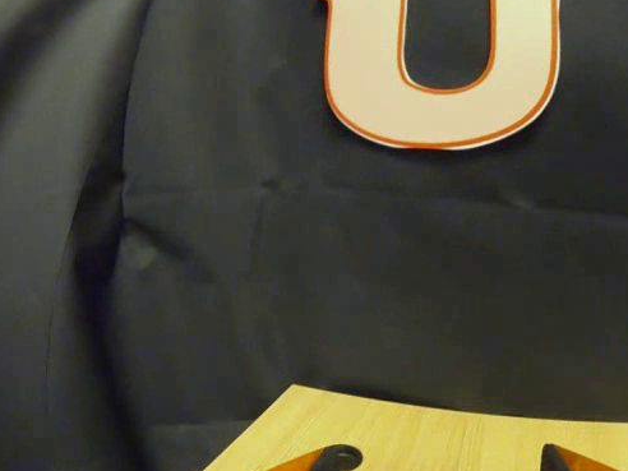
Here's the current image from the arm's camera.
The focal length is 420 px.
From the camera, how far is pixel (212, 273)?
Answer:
56.3cm.
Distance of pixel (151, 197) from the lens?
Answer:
56.4cm.
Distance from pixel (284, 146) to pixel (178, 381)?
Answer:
41.9cm.
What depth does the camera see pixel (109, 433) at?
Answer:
52.2cm.
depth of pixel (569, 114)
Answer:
33.1cm.
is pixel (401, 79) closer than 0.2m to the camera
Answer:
No.
